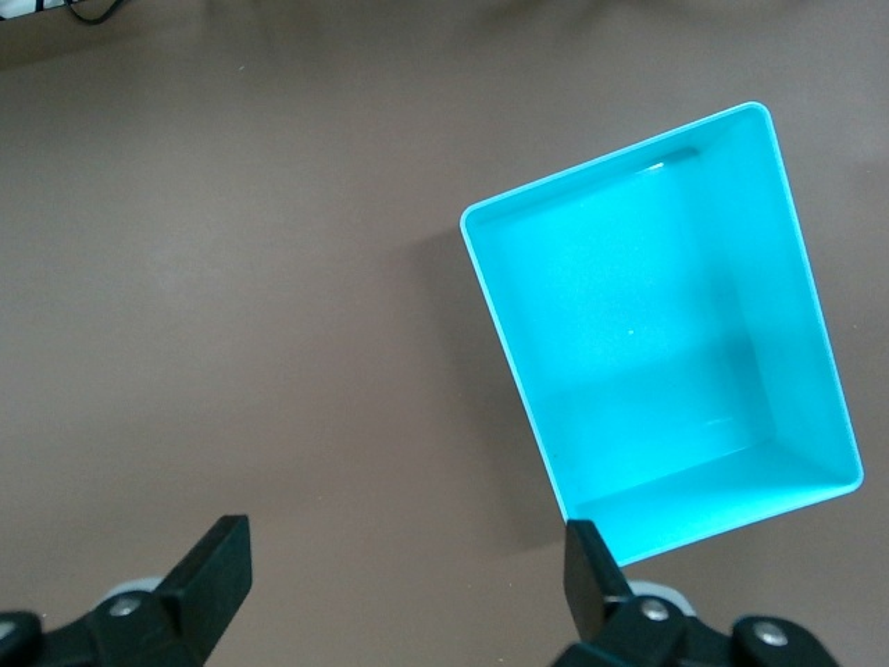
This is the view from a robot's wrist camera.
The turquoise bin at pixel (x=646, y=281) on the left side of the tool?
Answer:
no
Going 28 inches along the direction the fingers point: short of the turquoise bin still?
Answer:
no
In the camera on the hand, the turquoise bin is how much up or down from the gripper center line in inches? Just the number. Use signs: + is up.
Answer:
3
